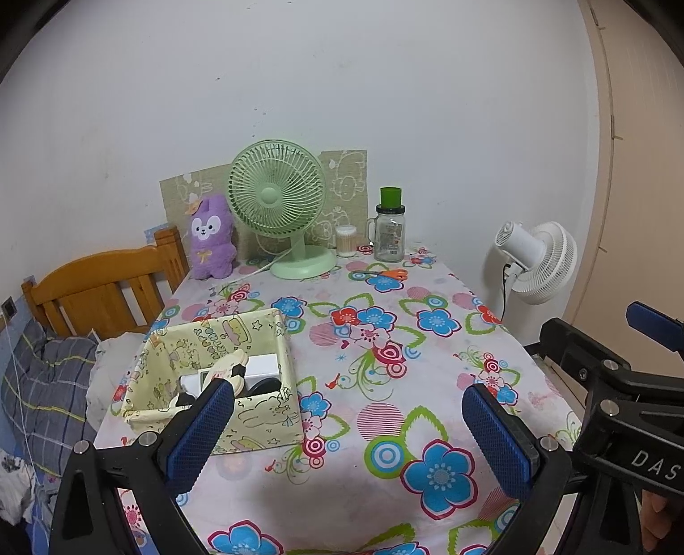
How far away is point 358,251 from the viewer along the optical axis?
2.530 ft

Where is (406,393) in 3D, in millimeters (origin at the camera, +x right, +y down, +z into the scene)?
(86, 151, 332)

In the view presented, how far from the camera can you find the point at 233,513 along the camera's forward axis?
0.613 feet

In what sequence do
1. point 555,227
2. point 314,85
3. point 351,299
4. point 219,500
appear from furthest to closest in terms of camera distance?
point 555,227
point 314,85
point 351,299
point 219,500

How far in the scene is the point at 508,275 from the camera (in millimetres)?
756

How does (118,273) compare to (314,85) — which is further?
(118,273)

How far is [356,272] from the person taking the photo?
0.65m

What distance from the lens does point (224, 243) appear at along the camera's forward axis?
665 mm

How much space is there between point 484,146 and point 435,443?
835 mm

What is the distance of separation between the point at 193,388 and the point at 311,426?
18.9 cm

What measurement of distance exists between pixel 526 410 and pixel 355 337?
0.29m

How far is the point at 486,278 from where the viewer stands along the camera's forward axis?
942mm

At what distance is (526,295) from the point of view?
28.15 inches

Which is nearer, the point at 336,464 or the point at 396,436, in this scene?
the point at 336,464

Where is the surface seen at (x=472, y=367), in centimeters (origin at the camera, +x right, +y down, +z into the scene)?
(19.4, 13.0, 35.9)

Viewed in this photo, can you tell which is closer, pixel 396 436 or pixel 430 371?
pixel 396 436

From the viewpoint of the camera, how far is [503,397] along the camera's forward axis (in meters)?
0.30

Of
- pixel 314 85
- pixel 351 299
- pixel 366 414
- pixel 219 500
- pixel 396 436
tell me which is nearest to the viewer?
pixel 219 500

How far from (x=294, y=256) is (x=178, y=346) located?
395mm

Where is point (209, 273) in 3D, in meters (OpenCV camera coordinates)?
(-0.352, -0.016, 0.671)

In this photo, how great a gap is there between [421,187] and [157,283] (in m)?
0.88

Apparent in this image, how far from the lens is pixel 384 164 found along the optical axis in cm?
72.0

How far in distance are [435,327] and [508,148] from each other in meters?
0.71
